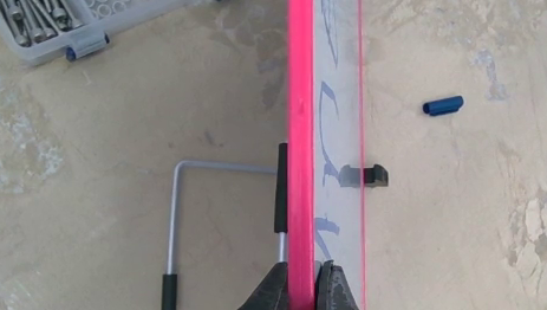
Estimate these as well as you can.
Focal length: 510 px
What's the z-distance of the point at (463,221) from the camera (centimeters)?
Its depth is about 46.3 centimeters.
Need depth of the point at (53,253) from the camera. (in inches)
I'd estimate 13.6 inches.
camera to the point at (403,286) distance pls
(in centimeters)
Its depth is about 43.0 centimeters.
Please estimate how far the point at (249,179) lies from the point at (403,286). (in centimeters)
About 16.7 centimeters, straight-line.
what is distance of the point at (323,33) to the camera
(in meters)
I'd say 0.146 meters.
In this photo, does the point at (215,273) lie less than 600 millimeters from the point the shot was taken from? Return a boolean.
True
